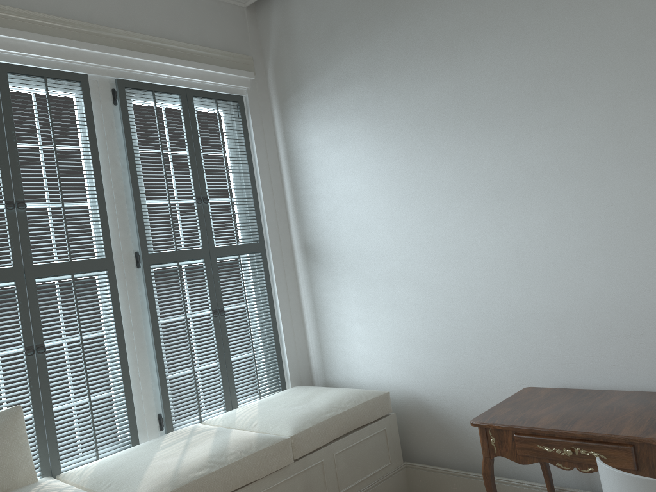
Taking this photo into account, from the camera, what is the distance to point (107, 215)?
118 inches

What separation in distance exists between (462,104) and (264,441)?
1900 millimetres

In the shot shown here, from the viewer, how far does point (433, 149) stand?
3025 millimetres

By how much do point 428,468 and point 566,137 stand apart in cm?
187

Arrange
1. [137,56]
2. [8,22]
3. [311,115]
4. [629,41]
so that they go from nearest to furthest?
[629,41] < [8,22] < [137,56] < [311,115]

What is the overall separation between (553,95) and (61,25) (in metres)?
2.45

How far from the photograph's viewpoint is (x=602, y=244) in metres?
2.48

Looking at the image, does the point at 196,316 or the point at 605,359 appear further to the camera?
the point at 196,316

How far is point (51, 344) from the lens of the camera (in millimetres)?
2662

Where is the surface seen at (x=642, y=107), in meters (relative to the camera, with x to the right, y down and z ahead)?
(1.29, -0.57, 2.33)

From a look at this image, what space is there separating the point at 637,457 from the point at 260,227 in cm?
244

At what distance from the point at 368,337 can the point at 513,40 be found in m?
1.81

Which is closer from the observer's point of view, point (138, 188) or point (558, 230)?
point (558, 230)

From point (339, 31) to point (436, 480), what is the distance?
262 centimetres

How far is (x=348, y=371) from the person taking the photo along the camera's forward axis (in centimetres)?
358

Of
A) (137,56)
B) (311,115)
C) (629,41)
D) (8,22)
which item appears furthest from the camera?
(311,115)

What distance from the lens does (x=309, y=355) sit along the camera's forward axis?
150 inches

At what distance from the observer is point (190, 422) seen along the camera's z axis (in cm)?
312

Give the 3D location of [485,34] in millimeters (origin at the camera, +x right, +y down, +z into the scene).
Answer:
(770, -1032, 2770)

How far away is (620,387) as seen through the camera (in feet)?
8.13

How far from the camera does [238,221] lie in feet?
11.9

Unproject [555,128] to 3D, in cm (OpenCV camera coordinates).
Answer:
(103, -53, 258)
